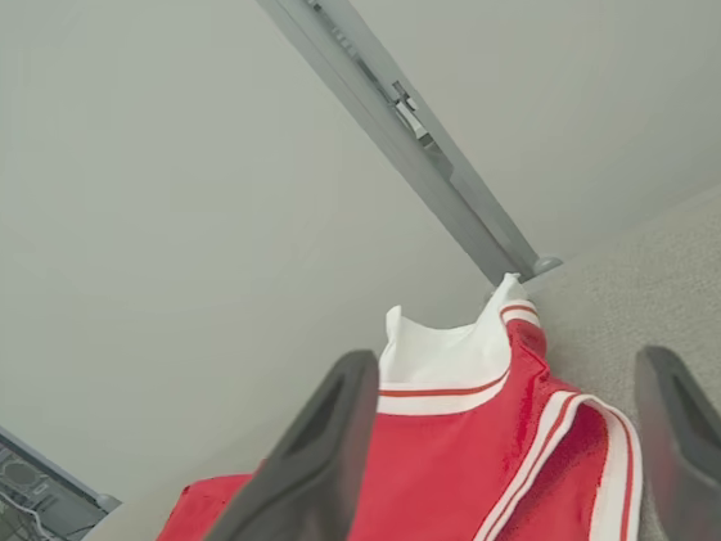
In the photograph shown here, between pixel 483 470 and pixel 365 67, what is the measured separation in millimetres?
498

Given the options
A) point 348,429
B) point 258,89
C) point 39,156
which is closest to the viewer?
point 348,429

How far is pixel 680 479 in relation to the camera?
0.268ft

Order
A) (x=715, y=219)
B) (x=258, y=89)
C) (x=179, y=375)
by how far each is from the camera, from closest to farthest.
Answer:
(x=715, y=219), (x=258, y=89), (x=179, y=375)

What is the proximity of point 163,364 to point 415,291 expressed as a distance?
0.443 meters

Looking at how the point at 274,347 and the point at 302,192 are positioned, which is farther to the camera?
the point at 274,347

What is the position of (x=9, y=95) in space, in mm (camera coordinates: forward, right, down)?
(825, -399, -203)

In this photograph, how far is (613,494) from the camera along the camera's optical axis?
219 millimetres

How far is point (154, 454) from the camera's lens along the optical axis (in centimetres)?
119.7

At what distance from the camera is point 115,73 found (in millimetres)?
764

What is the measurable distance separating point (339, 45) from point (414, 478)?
48.7 cm

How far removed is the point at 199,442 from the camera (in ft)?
3.737

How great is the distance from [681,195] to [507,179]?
19.0cm

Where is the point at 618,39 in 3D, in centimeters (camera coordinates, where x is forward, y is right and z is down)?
(56.3, 24.2, -22.0)

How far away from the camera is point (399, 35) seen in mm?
638

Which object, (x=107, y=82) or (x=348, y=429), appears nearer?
(x=348, y=429)

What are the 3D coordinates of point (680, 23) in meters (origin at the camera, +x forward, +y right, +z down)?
(0.535, 0.292, -0.228)

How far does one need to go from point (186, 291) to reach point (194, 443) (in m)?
0.340

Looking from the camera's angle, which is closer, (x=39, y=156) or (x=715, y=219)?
(x=715, y=219)

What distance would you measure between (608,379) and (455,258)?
1.626 ft

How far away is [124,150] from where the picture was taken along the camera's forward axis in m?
0.822

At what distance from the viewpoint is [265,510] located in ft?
0.251

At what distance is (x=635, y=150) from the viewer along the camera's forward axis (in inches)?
24.33
